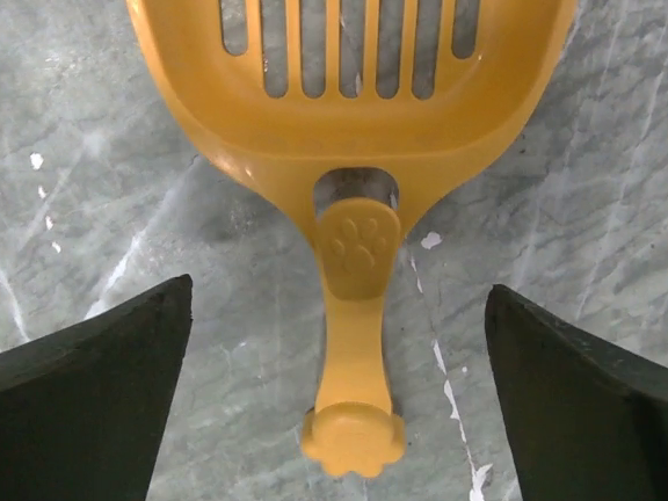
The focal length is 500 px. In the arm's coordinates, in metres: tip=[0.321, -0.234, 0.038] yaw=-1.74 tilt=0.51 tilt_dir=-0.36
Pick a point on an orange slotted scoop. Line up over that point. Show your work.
Orange slotted scoop: at (297, 136)
Going straight down, the gripper lands at: (338, 291)
Offset right in the picture ~ -0.011 m
Offset up in the picture ~ 0.045 m
Picture right, in the arm's axes = (cos(yaw), sin(yaw)) = (cos(-1.74), sin(-1.74)) = (-0.168, -0.986)
Picture up, in the arm's axes = (-sin(yaw), cos(yaw)) = (0.986, -0.168)
Move = offset right * picture right + offset up * picture up = -0.011 * (-0.168, -0.986) + 0.045 * (0.986, -0.168) = (0.046, 0.003) m
Goal = tip + move = (0.321, -0.234) + (0.046, 0.003) = (0.367, -0.231) m
Length of the move = sqrt(0.046**2 + 0.003**2) = 0.046 m
Lined up to begin with (within 0.02 m)? 0.046 >= 0.02, so no
